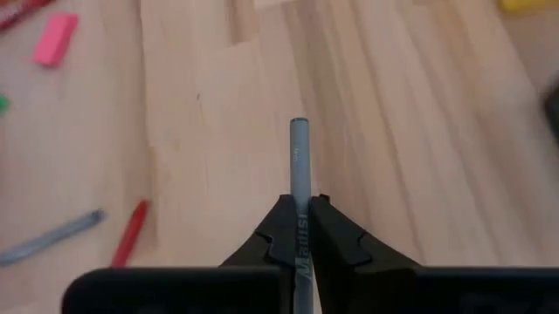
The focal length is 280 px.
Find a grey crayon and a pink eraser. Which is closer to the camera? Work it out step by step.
Grey crayon: at (22, 251), depth ≈ 19.6 cm
Pink eraser: at (51, 48), depth ≈ 22.9 cm
Compare the depths: 19.6 < 22.9
Closer to the camera: grey crayon
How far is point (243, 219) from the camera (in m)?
0.181
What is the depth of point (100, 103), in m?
0.217
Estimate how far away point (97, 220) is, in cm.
19.5
